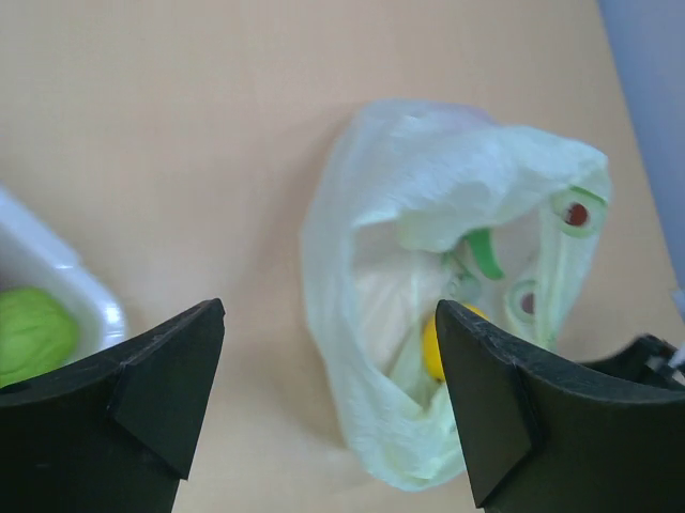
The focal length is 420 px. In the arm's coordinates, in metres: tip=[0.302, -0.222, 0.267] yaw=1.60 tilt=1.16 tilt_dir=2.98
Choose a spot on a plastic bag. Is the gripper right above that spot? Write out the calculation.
Plastic bag: pixel (441, 202)
Going straight down, the gripper lands at: (231, 340)
Offset right in the image: about 0.102 m
Offset up in the image: about 0.079 m
Image right, in the arm's axes = (cos(yaw), sin(yaw)) = (cos(1.60), sin(1.60)) = (-0.029, 1.000)
Image up, in the arm's axes = (-sin(yaw), cos(yaw)) = (-1.000, -0.029)
Move = offset right * image right + offset up * image up = 0.102 * (-0.029, 1.000) + 0.079 * (-1.000, -0.029) = (-0.082, 0.100) m
New position = tip + move = (0.302, -0.222) + (-0.082, 0.100) = (0.220, -0.122) m
Distance to move = sqrt((-0.082)^2 + 0.100^2) = 0.129 m
Lined up (within 0.02 m)? 0.129 >= 0.02, so no
